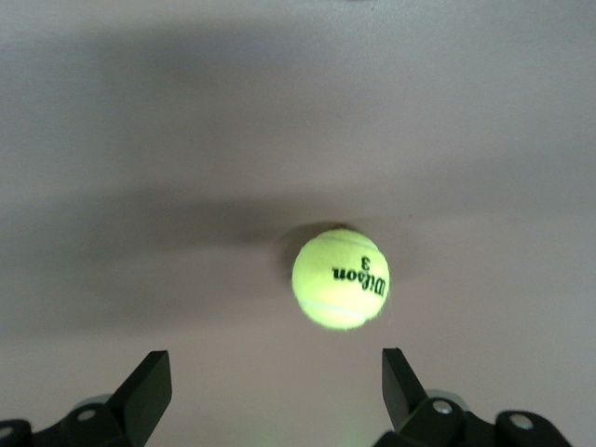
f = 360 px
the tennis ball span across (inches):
2.6
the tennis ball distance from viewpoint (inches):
9.0
